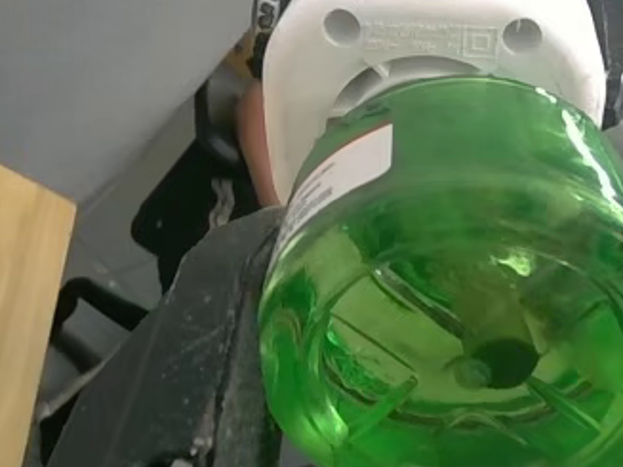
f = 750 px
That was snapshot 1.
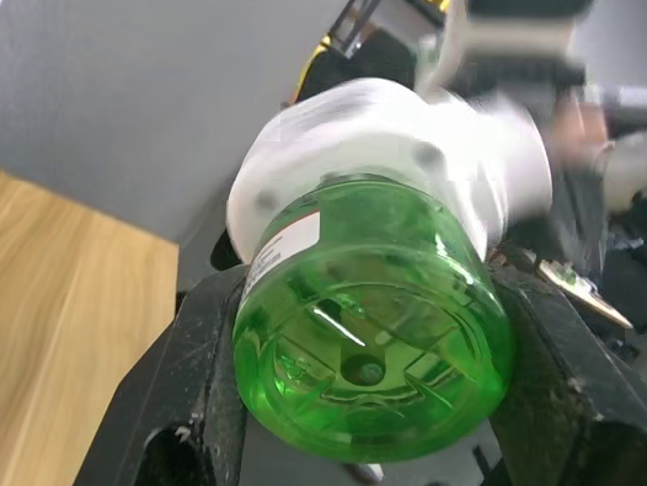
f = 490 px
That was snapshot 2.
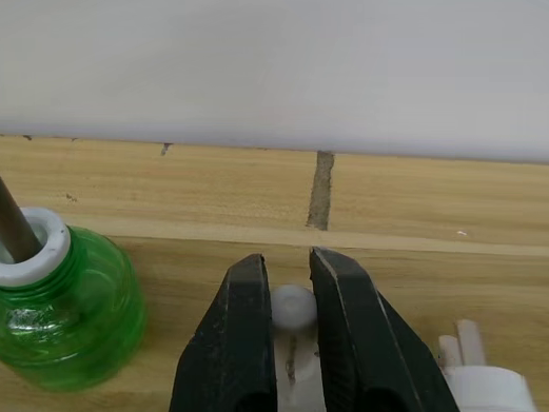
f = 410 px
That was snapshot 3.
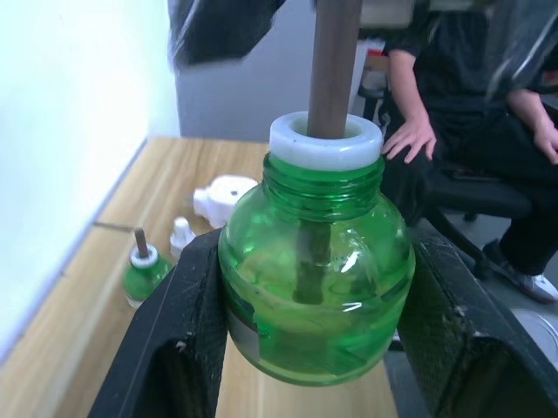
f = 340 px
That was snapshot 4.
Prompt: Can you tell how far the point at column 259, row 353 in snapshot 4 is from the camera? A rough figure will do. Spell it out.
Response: Seven centimetres

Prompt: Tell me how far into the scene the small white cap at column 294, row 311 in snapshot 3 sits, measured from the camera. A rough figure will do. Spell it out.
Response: Nine centimetres

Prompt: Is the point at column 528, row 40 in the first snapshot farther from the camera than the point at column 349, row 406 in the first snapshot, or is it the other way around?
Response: The point at column 528, row 40 in the first snapshot

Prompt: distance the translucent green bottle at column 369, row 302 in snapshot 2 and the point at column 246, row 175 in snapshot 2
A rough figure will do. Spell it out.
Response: Five centimetres

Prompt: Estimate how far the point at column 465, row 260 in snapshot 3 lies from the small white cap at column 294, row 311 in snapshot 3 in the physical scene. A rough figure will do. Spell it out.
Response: Thirteen centimetres

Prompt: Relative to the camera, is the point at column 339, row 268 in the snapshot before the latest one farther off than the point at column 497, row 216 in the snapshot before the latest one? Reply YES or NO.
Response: NO

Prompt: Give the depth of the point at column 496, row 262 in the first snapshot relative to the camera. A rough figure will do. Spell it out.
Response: Seven centimetres

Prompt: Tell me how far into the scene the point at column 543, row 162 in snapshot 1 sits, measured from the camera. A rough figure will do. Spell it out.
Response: Seven centimetres

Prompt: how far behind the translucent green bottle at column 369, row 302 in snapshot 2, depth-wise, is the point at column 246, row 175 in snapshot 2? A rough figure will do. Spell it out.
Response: Three centimetres

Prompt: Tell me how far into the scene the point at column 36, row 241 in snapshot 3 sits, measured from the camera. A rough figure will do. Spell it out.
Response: Ten centimetres

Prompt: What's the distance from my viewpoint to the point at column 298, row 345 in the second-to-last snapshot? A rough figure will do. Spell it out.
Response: Nine centimetres

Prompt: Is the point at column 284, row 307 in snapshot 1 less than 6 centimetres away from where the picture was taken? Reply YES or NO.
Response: NO

